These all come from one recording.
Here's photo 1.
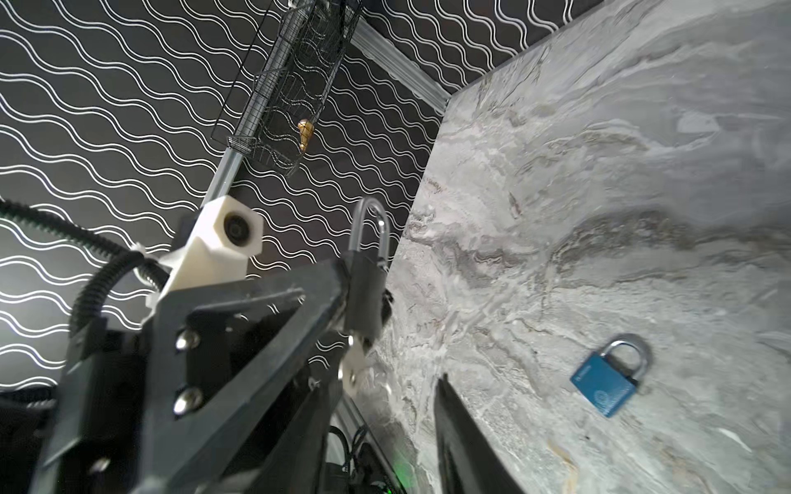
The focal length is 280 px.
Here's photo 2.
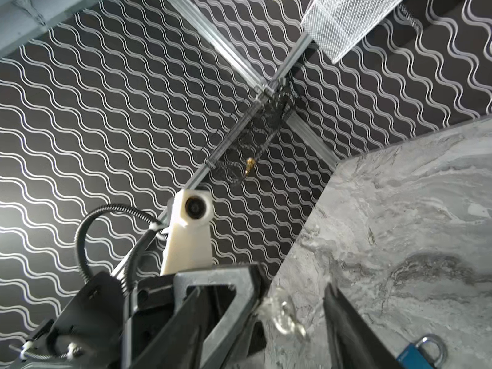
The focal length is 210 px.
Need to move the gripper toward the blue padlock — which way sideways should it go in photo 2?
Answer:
right
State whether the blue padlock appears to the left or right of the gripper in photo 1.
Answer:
right
